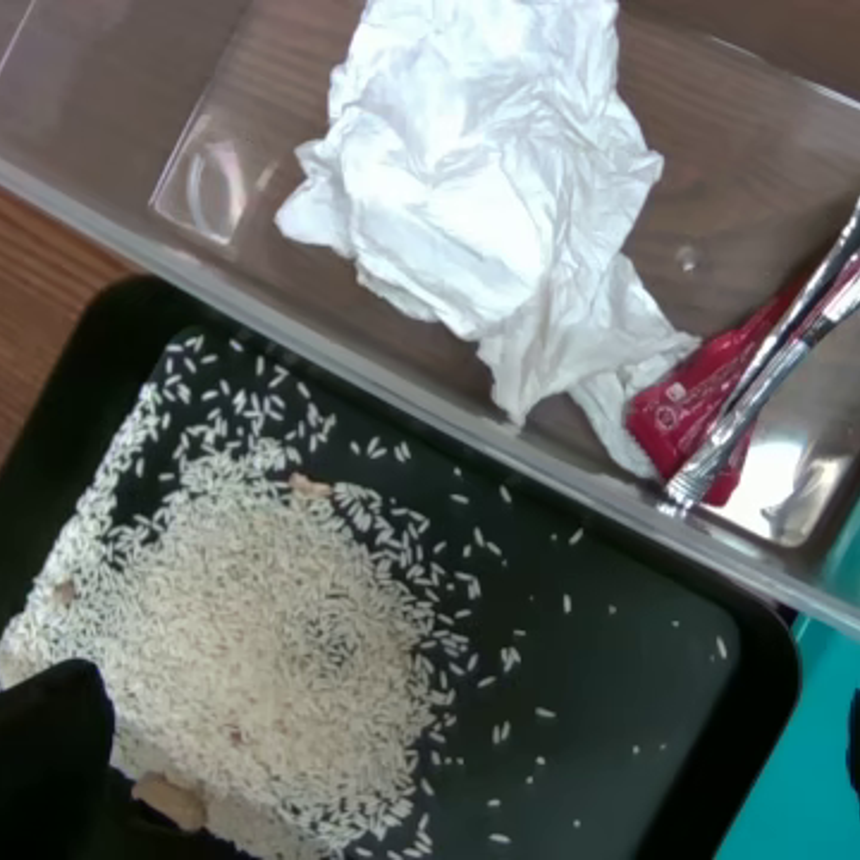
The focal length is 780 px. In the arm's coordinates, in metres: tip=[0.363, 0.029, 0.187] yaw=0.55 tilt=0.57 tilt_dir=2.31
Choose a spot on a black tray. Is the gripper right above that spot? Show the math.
Black tray: pixel (622, 670)
Where the gripper would land: (543, 576)
Error right in the picture ≈ 0.029 m
Error up in the picture ≈ -0.033 m
Picture right, in the arm's axes = (cos(yaw), sin(yaw)) = (cos(0.55), sin(0.55)) = (0.853, 0.523)
Picture up, in the arm's axes = (-sin(yaw), cos(yaw)) = (-0.523, 0.853)
Move = error right × picture right + error up × picture up = 0.029 × (0.853, 0.523) + (-0.033) × (-0.523, 0.853) = (0.042, -0.013) m
Target = tip + move = (0.363, 0.029) + (0.042, -0.013) = (0.405, 0.016) m
Length of the move = √(0.042² + (-0.013)²) = 0.044 m
Lined up (within 0.02 m)? 0.044 ≥ 0.02, so no
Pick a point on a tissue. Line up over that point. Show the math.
Tissue: pixel (486, 168)
Where the gripper would land: (543, 576)
Error right in the picture ≈ -0.018 m
Error up in the picture ≈ 0.141 m
Picture right, in the arm's axes = (cos(yaw), sin(yaw)) = (cos(0.55), sin(0.55)) = (0.853, 0.523)
Picture up, in the arm's axes = (-sin(yaw), cos(yaw)) = (-0.523, 0.853)
Move = error right × picture right + error up × picture up = -0.018 × (0.853, 0.523) + 0.141 × (-0.523, 0.853) = (-0.089, 0.111) m
Target = tip + move = (0.363, 0.029) + (-0.089, 0.111) = (0.274, 0.140) m
Length of the move = √((-0.089)² + 0.111²) = 0.142 m
Lined up before the move (within 0.02 m)? 0.142 ≥ 0.02, so no
